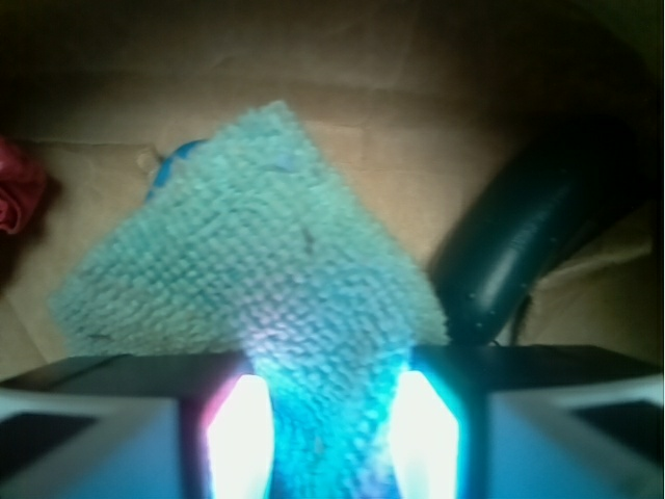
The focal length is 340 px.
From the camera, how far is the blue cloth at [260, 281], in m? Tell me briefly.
Seen from the camera, the blue cloth at [260, 281] lies at a depth of 0.078m.
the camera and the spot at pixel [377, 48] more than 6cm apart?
yes
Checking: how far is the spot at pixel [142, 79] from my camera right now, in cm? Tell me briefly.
In camera coordinates, the spot at pixel [142, 79] has a depth of 9.1cm.
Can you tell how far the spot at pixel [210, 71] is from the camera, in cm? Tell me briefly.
Seen from the camera, the spot at pixel [210, 71] lies at a depth of 9.1cm.
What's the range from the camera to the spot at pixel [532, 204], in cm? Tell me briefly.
Along the camera's viewing axis, the spot at pixel [532, 204] is 7.6cm out.
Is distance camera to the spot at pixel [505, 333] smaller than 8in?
yes
